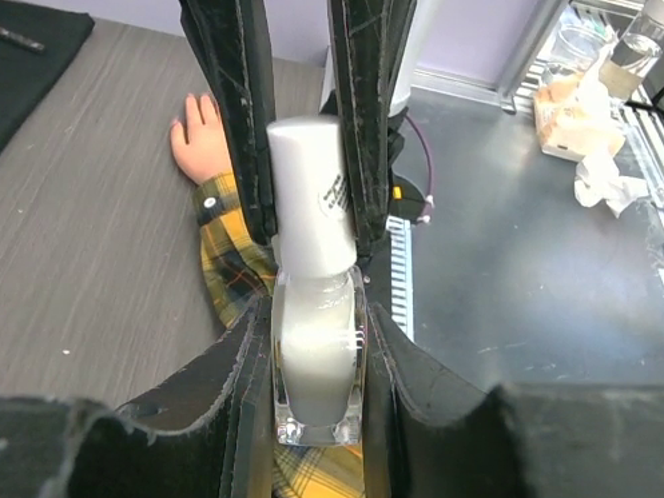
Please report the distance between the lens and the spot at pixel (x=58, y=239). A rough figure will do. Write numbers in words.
Fifty-two centimetres.
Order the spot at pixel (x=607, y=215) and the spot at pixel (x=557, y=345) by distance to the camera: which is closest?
The spot at pixel (x=557, y=345).
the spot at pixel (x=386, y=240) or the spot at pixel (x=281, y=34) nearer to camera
The spot at pixel (x=386, y=240).
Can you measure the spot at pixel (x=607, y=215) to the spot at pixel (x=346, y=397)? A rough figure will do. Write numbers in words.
Seventy-three centimetres.
